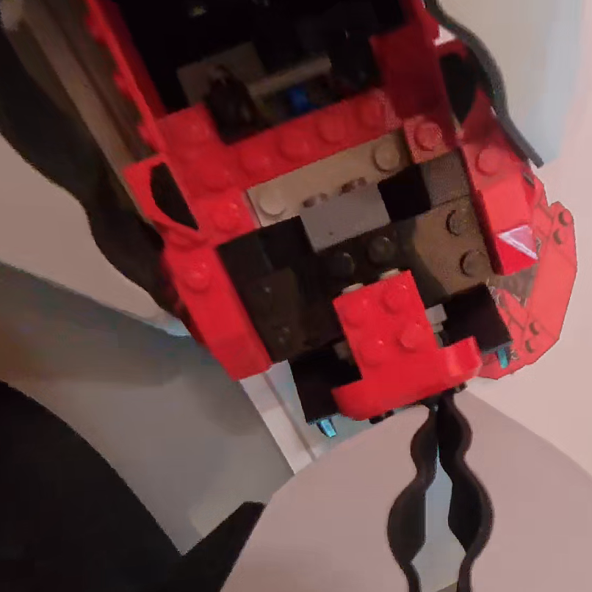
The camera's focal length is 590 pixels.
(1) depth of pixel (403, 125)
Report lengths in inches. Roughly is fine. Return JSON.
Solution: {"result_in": 5}
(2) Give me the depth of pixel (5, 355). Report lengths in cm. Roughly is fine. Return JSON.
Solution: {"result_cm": 16}
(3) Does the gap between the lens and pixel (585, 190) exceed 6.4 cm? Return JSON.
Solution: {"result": true}
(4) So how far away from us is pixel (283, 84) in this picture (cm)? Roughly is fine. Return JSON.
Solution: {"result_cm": 13}
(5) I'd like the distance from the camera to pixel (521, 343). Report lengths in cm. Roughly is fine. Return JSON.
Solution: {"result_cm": 14}
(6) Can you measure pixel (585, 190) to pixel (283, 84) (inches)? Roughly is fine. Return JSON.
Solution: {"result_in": 3}
